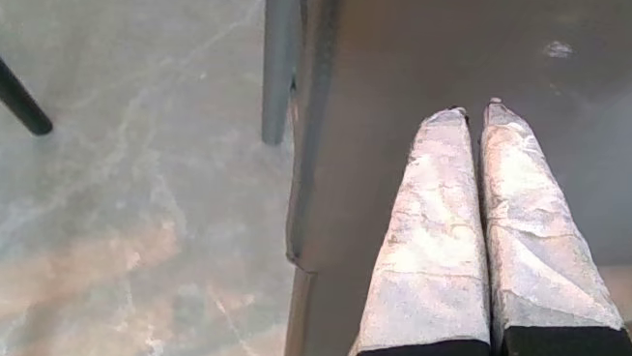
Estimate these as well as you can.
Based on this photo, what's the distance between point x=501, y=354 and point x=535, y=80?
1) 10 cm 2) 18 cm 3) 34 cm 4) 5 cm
1) 10 cm
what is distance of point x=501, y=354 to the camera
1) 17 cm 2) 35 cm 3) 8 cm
3) 8 cm
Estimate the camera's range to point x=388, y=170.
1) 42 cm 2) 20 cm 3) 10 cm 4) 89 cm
2) 20 cm
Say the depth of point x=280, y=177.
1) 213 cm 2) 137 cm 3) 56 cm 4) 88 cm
4) 88 cm
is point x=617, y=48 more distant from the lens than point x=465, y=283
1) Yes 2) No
1) Yes
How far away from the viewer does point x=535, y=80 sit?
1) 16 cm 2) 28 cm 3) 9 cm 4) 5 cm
1) 16 cm
